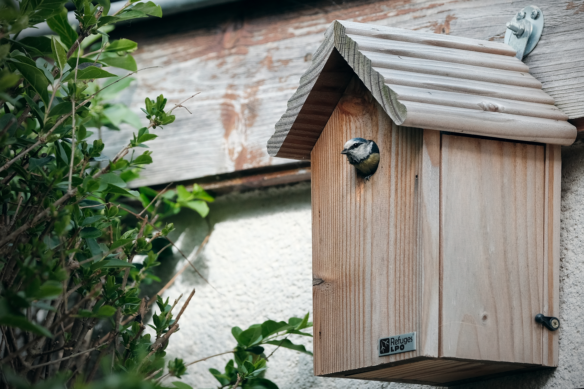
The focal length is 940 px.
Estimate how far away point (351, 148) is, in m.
0.757
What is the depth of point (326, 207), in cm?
79.7
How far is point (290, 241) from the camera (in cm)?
98.7
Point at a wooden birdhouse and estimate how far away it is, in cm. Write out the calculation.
Location: (428, 205)
Edge pixels: (404, 30), (454, 382)
Apparent size = √((454 − 404)² + (382 − 30)²) = 356 px
Actual size ≈ 28.0 cm
Distance from the camera = focal length × actual size ÷ apparent size = 940 × 28.0 ÷ 356 = 73.9 cm
